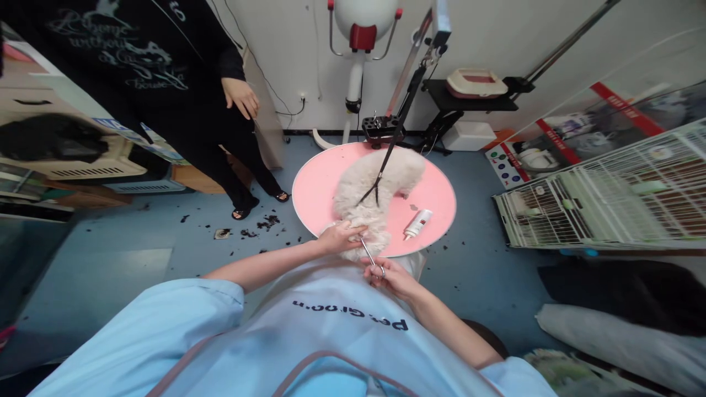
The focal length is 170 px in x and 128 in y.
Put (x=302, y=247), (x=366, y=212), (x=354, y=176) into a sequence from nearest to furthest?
1. (x=302, y=247)
2. (x=366, y=212)
3. (x=354, y=176)

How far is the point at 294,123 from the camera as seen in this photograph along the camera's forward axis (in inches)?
67.05

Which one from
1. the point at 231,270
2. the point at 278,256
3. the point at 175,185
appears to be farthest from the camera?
the point at 175,185

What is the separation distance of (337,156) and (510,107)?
1481 mm

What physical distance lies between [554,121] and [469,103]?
916 mm

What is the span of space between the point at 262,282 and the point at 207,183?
1715mm

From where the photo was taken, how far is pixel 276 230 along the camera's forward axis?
151.6 cm

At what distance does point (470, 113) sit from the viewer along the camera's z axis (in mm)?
1723

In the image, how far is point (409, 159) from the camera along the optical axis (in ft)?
1.692

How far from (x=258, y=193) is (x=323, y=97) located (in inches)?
50.24

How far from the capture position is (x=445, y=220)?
2.448 feet

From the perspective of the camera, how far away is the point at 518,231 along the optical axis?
5.206ft

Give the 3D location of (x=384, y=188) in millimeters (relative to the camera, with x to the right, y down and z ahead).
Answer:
(101, -47, 481)

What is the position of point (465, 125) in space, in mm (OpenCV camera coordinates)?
(1217, -1055, 1800)

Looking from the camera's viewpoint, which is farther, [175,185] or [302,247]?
[175,185]

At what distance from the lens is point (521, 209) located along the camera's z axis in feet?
5.099

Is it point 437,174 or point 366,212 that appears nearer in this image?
point 366,212

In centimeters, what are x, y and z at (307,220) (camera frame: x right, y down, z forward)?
(-16.5, 10.1, 68.4)

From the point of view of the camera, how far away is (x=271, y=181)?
4.617 feet

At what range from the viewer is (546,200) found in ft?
4.951

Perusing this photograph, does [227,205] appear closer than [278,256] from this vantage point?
No

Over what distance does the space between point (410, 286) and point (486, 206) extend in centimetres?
212.8

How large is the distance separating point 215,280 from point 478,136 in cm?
251.3
